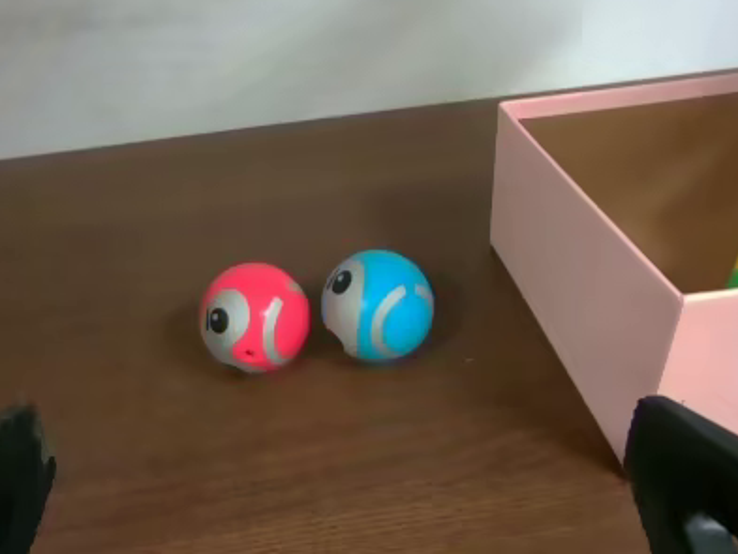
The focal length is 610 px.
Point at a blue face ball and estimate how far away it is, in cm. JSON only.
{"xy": [376, 299], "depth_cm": 30.1}
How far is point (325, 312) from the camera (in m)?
0.320
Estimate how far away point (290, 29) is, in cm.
57.8
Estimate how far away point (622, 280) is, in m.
0.249
